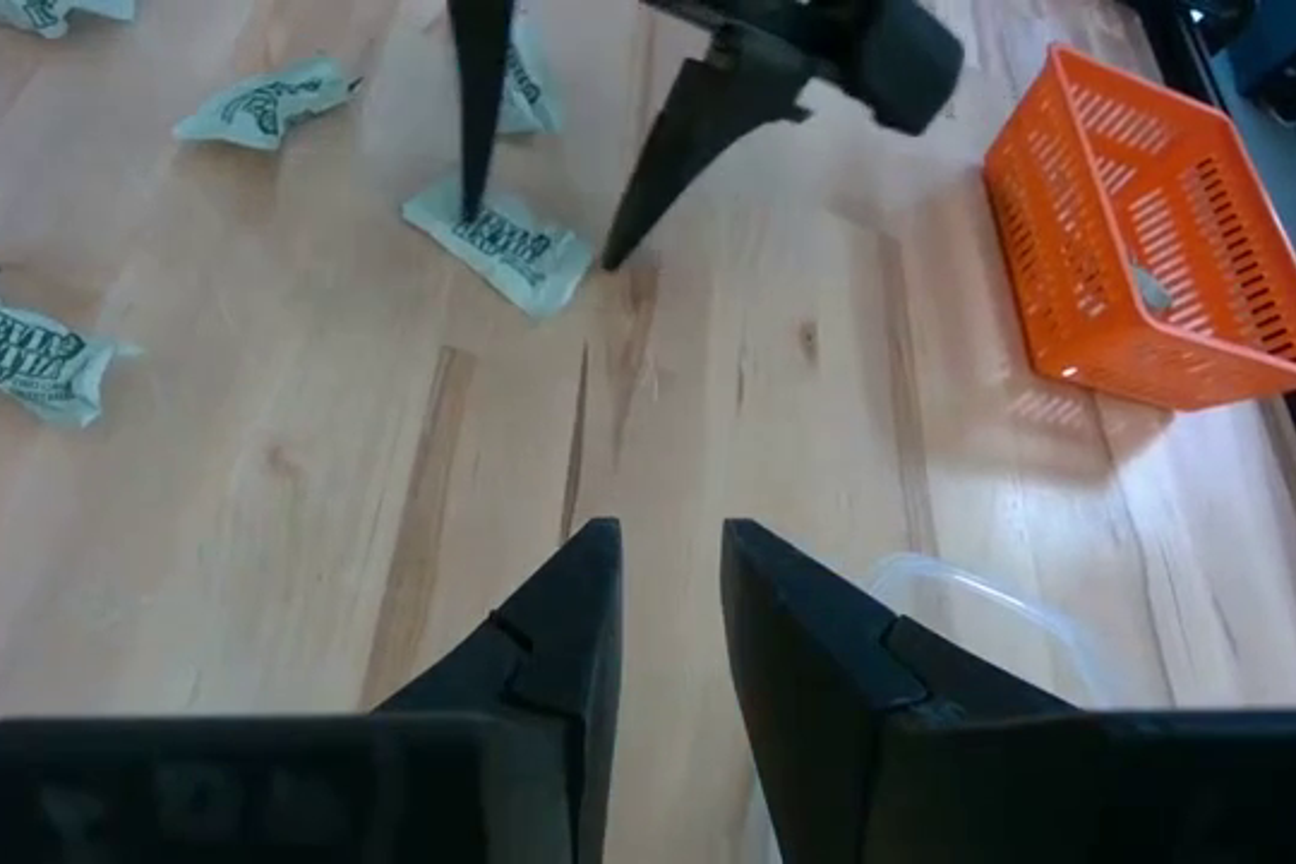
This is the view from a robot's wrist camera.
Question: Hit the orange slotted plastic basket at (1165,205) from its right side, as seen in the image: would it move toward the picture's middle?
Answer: Yes

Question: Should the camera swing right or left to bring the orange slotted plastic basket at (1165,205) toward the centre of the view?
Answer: Right

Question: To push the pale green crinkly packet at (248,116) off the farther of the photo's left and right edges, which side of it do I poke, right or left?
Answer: Left

